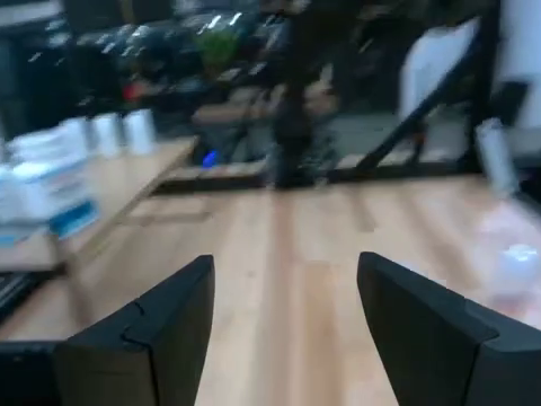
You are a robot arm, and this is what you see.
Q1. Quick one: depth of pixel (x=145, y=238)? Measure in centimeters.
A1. Roughly 62.8 centimeters from the viewpoint.

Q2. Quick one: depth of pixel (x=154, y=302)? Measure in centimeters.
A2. Roughly 7.2 centimeters from the viewpoint.

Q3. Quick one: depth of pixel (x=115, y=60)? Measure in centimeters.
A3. Roughly 258.3 centimeters from the viewpoint.

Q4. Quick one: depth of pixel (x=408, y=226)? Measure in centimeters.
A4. Roughly 58.9 centimeters from the viewpoint.

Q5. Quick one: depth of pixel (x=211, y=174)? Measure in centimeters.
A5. Roughly 85.9 centimeters from the viewpoint.

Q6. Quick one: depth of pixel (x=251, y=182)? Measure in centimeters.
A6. Roughly 79.9 centimeters from the viewpoint.

